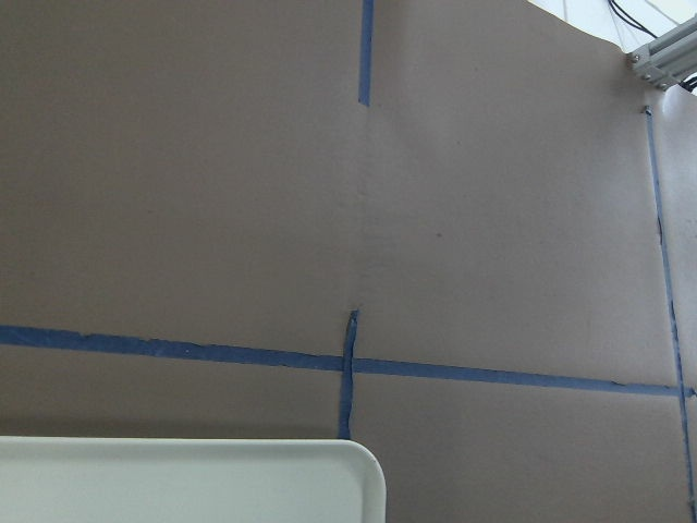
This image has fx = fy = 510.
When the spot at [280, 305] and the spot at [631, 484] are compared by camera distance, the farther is the spot at [631, 484].
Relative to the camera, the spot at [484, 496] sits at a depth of 38.2cm.
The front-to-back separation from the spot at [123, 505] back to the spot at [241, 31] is 9.8cm.
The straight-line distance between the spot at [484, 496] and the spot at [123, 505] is 25.4cm.
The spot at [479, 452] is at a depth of 38.8cm.
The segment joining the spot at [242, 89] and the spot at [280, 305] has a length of 15.4cm.
